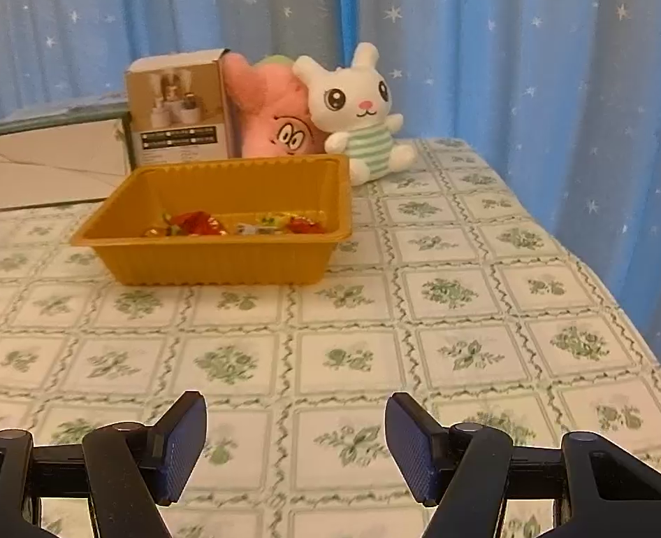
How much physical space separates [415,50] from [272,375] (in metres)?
0.635

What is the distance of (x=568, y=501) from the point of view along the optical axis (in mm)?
68

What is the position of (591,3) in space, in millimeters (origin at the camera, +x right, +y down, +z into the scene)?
(464, -463, 750)

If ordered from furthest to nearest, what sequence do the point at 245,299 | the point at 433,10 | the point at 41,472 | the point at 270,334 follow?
the point at 433,10
the point at 245,299
the point at 270,334
the point at 41,472

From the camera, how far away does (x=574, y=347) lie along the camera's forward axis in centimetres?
41.8

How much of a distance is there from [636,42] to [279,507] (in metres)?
0.885

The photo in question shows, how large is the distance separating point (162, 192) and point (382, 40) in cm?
44.9

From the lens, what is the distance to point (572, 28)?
2.574 ft

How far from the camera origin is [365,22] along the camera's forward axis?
0.801 m

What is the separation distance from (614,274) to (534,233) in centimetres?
51.3

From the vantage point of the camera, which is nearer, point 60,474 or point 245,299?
point 60,474

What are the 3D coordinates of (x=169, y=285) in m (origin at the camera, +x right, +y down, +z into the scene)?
(-0.165, 0.017, 0.520)

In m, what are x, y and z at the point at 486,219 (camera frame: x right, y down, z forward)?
(0.189, -0.060, 0.612)

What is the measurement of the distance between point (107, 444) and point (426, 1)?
33.52 inches

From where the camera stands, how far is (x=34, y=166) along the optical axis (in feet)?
2.225

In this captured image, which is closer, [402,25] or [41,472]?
[41,472]

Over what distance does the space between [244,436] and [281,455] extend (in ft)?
0.105

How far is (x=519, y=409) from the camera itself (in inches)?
14.34

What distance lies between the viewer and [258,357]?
0.428 m

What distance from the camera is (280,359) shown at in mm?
425

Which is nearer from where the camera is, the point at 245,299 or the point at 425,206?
the point at 245,299

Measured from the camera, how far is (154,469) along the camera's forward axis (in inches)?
3.36

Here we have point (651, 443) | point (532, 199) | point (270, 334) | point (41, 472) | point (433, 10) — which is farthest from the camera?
point (532, 199)
